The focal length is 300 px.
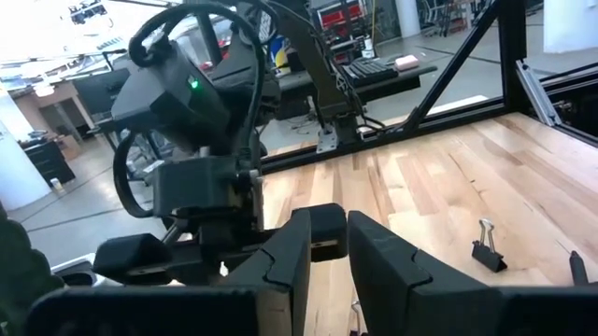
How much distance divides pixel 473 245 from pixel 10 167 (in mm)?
5299

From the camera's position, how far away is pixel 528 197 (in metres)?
0.396

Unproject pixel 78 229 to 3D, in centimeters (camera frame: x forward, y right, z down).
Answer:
(303.1, -225.3, 58.9)

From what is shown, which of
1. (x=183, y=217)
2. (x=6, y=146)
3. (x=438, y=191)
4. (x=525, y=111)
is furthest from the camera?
(x=6, y=146)

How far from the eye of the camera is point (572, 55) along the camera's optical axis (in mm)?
2885

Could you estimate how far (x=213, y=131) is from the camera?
238 mm

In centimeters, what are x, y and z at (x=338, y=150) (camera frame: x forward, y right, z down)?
(71.8, 8.8, -4.8)

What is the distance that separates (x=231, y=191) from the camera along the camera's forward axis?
190 mm

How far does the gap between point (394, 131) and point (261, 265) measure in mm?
668

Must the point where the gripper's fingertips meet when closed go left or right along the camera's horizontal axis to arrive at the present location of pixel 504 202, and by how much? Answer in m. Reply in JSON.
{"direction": "right", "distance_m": 0.262}

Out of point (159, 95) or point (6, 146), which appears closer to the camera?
point (159, 95)

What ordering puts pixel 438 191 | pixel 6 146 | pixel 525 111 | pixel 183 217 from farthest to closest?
pixel 6 146 > pixel 525 111 > pixel 438 191 > pixel 183 217

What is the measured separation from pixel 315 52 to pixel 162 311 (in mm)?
565

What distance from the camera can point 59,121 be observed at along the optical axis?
4412 mm

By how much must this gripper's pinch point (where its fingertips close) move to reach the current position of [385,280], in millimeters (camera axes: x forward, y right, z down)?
(-41, 9, 6)

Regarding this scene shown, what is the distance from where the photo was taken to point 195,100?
0.222 metres

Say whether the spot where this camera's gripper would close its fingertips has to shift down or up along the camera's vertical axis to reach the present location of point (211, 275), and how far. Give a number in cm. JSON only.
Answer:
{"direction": "down", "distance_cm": 5.6}

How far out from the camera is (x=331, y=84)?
607 millimetres

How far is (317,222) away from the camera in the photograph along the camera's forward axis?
21.0 centimetres

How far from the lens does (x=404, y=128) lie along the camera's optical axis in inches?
26.86

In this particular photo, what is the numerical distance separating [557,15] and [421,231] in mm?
3755

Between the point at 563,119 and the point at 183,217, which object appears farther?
the point at 563,119

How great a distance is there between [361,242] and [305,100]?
1050 mm

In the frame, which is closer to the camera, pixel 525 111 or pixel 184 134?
pixel 184 134

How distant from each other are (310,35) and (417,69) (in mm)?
618

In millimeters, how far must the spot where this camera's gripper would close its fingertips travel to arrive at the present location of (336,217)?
104

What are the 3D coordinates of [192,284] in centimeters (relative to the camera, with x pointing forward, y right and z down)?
(21.3, -7.7, 8.0)
